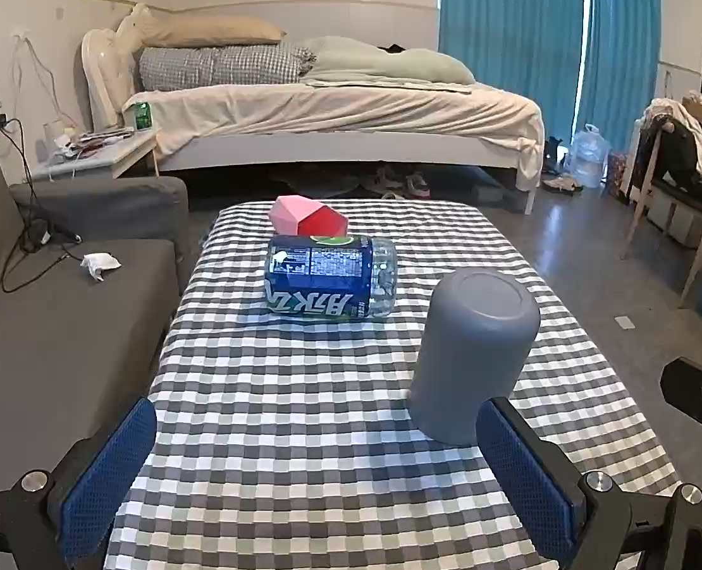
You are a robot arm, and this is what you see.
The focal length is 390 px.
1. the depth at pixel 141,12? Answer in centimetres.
162 cm from the camera.
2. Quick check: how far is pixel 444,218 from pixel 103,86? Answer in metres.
Looks like 1.60 m.
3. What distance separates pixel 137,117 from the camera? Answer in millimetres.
1280 mm.
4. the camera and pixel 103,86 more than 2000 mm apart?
No
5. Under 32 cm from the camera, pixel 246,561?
Yes
